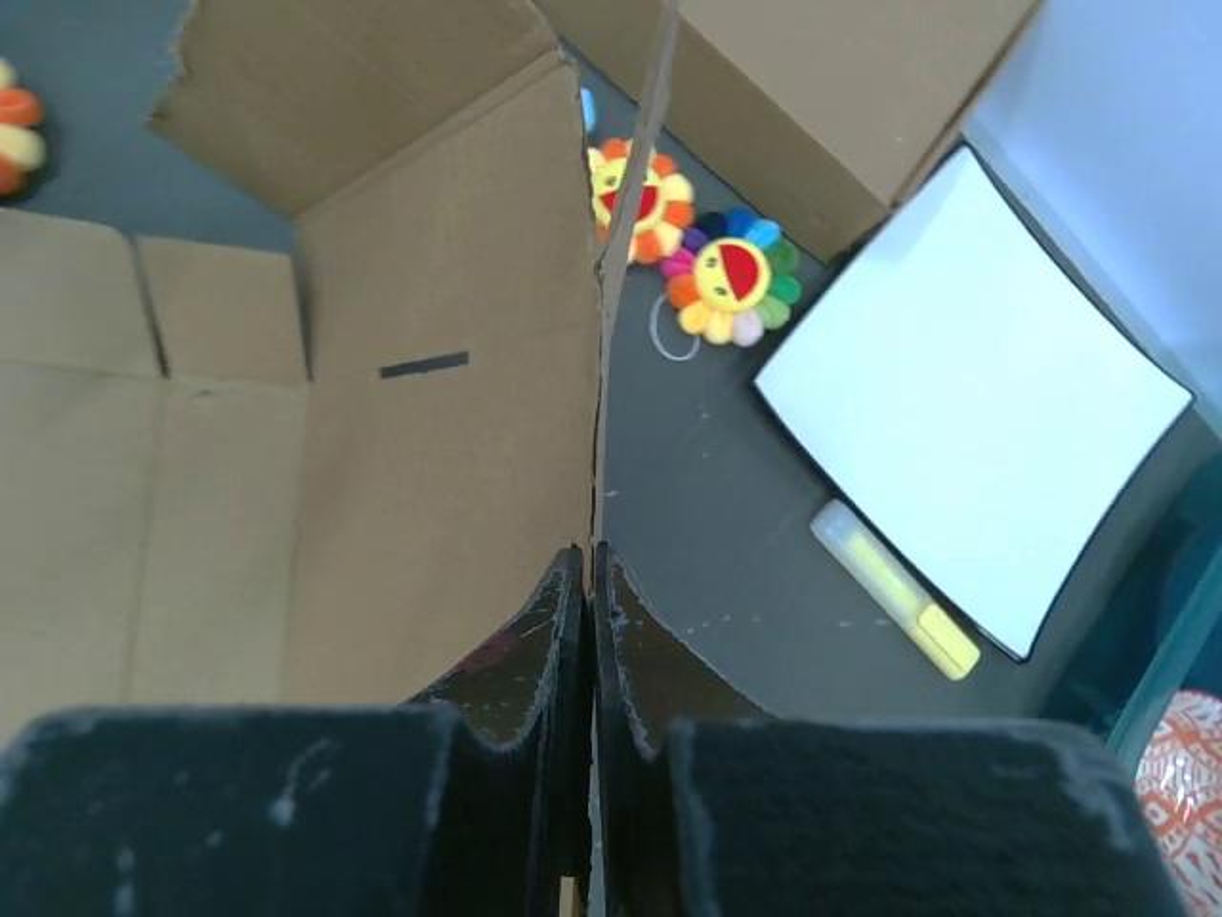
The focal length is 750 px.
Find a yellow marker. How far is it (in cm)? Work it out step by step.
Location: (896, 587)
Edges: (822, 512), (971, 671)
Span in pixels = √((971 − 822)² + (671 − 512)²) = 218 px
True span ≈ 11.6 cm
Depth = focal length × true span ÷ span in pixels = 750 × 11.6 ÷ 218 = 39.9 cm
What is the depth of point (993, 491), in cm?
41.5
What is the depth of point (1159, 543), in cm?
45.8
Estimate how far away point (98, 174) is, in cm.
32.6
